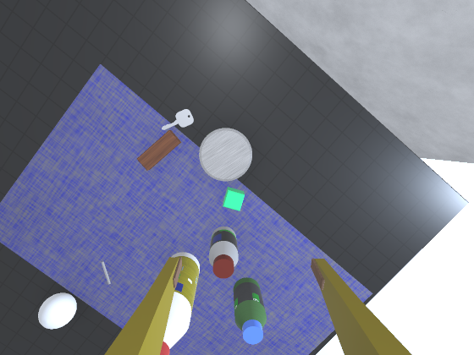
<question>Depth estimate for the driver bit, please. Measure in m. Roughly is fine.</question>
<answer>Somewhere near 0.45 m.</answer>
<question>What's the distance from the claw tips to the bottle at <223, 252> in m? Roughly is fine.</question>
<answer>Looks like 0.21 m.</answer>
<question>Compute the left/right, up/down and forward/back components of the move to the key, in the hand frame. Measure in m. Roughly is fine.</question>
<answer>Travel 0.09 m left, 0.06 m up and 0.28 m forward.</answer>
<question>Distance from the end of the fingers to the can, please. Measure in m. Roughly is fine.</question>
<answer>Distance is 0.25 m.</answer>
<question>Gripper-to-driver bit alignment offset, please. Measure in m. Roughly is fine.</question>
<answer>It needs 0.24 m left and 0.22 m down.</answer>
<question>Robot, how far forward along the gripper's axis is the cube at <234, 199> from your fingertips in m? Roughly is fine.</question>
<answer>0.24 m.</answer>
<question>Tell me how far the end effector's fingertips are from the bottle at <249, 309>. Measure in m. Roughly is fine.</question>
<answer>Around 0.27 m, I'd say.</answer>
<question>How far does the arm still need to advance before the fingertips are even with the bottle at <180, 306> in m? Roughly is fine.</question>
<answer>That'd be 0.11 m.</answer>
